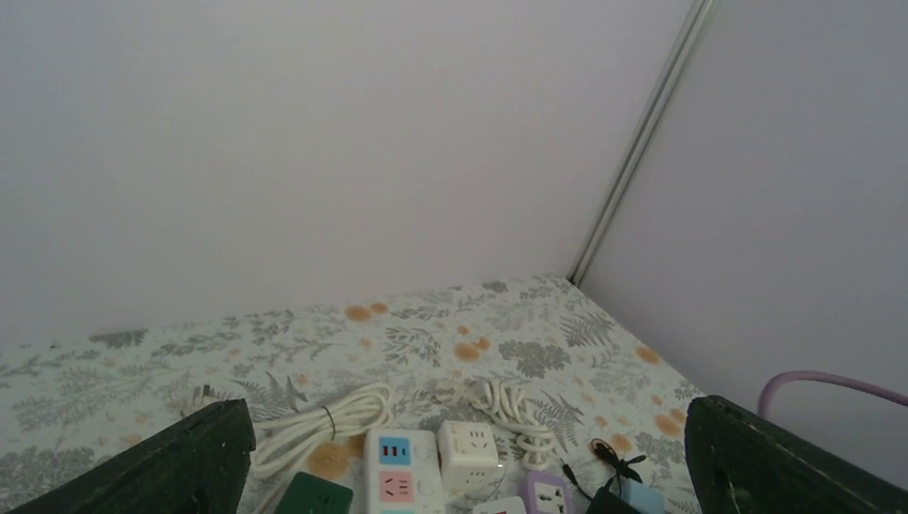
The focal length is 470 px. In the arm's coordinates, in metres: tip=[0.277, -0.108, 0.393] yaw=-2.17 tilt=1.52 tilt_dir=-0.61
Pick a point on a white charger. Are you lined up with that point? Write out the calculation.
White charger: pixel (471, 466)
Spot straight below the gripper: below the image
Error right in the image ≈ 0.104 m
Error up in the image ≈ 0.260 m
Image right, in the arm's axes = (cos(yaw), sin(yaw)) = (cos(-2.17), sin(-2.17)) = (-0.564, -0.826)
Image up, in the arm's axes = (-sin(yaw), cos(yaw)) = (0.826, -0.564)
Move = error right × image right + error up × image up = 0.104 × (-0.564, -0.826) + 0.260 × (0.826, -0.564) = (0.156, -0.233) m
Target = tip + move = (0.277, -0.108) + (0.156, -0.233) = (0.433, -0.341) m
Distance to move = √(0.156² + (-0.233)²) = 0.280 m
Lined up (within 0.02 m)? 0.280 ≥ 0.02, so no
